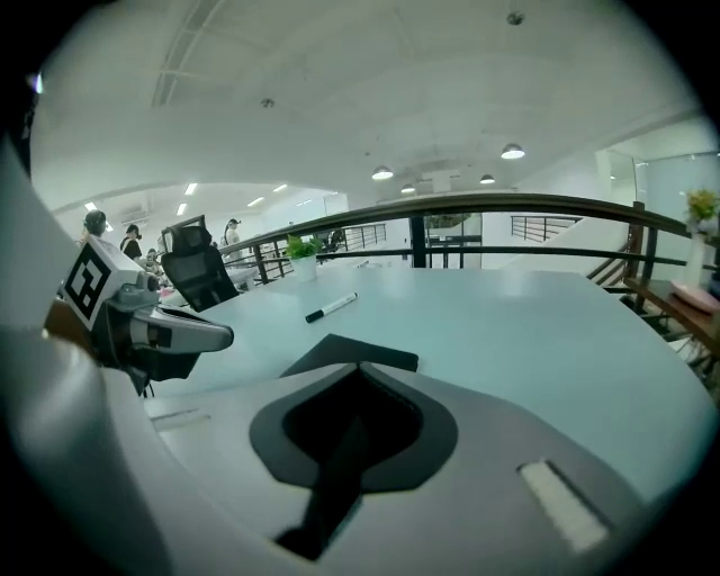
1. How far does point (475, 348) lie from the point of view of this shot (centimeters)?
21.0 cm.
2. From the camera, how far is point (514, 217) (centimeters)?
486.8 cm.
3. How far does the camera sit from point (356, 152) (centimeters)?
427.7 cm.
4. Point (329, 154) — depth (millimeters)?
3804 mm.
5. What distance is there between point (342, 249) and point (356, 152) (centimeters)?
304.7 cm.
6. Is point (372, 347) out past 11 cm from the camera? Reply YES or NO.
YES.
